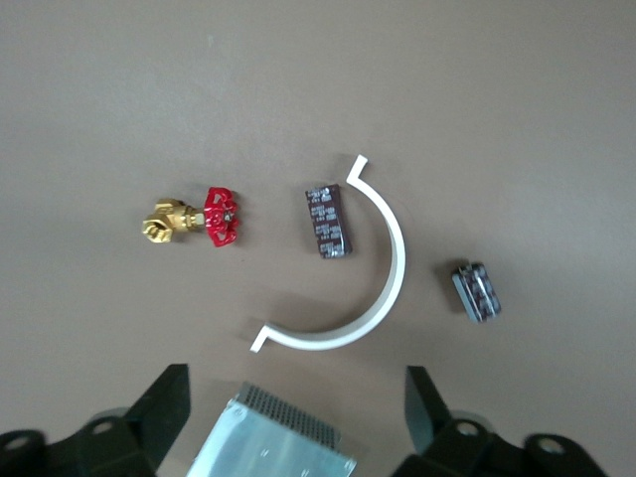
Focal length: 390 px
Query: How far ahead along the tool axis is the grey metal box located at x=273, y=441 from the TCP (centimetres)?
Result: About 17.2 cm
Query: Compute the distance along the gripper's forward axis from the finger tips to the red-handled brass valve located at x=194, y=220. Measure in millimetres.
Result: About 170 mm
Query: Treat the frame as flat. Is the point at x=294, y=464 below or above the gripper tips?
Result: Below
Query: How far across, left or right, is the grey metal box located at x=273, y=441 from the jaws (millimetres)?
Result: 33 mm to the left
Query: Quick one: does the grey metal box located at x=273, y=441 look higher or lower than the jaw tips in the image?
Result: Lower
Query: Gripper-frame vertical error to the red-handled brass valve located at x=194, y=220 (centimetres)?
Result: 6.7 cm up
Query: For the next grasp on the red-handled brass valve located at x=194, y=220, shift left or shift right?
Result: Left
